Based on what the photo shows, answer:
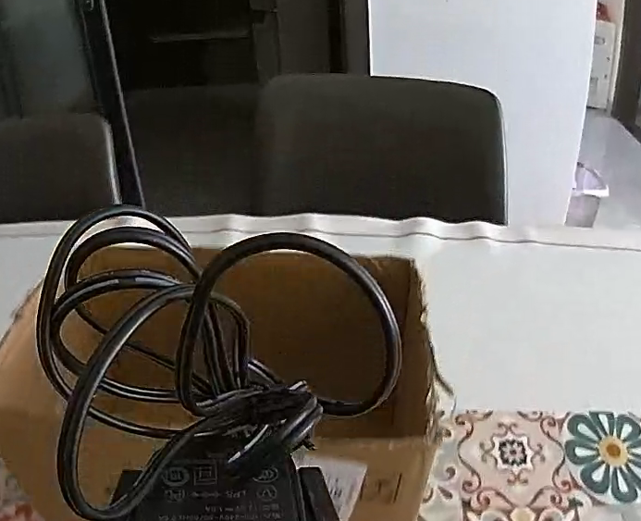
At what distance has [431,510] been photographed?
1.201ft

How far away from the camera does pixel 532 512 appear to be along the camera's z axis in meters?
0.361

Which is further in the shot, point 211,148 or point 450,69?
point 211,148

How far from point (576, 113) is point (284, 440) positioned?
1577 mm

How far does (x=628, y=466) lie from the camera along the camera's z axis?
389mm

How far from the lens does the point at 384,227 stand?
67.0 cm

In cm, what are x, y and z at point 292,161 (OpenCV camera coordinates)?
(-3.8, -14.6, 83.7)

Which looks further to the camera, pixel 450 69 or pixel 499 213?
pixel 450 69

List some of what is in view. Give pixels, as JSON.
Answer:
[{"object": "coiled cable", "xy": [212, 333]}]

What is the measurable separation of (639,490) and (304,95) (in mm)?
665

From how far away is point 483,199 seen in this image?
0.813 meters

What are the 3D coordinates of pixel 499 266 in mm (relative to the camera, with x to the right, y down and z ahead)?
(199, 3, 610)

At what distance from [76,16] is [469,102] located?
1.195 meters

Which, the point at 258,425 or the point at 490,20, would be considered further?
the point at 490,20

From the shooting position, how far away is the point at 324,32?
1550mm

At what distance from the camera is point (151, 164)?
255.1 centimetres

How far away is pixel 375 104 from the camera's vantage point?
81.1cm

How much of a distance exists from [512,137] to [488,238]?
947 millimetres
